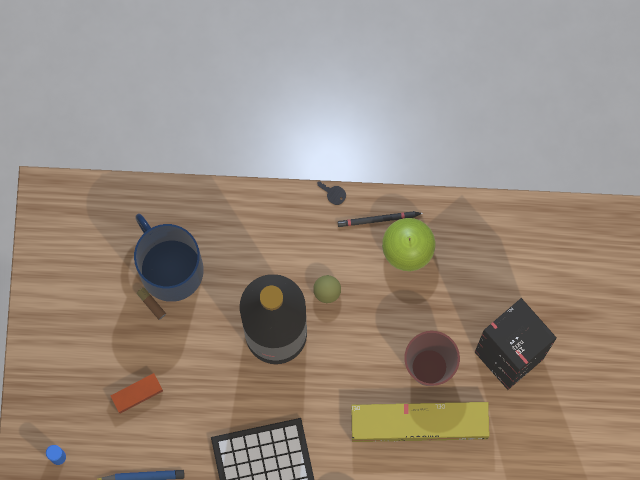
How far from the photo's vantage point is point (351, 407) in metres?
3.388

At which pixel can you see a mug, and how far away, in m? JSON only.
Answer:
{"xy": [168, 261], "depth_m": 3.455}

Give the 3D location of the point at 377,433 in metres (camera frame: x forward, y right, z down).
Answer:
(3.371, 0.080, 0.269)

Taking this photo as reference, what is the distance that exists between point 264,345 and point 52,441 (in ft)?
1.192

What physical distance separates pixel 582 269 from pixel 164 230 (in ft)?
1.965

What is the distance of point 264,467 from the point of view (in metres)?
3.389

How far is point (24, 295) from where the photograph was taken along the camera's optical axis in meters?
3.450

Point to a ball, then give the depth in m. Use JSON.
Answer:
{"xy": [327, 289], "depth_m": 3.411}

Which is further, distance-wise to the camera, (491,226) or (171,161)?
(171,161)

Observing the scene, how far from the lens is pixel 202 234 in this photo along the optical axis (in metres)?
3.467

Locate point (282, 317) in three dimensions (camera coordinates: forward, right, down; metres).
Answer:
(3.171, -0.049, 0.101)

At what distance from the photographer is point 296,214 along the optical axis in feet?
11.391

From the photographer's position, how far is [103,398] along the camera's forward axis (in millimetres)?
3422

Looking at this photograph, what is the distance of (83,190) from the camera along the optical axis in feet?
11.415

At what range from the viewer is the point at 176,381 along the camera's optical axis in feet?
11.241

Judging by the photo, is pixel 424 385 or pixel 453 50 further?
pixel 453 50

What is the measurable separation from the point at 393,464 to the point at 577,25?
1.277 metres

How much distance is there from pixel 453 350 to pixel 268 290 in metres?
0.347
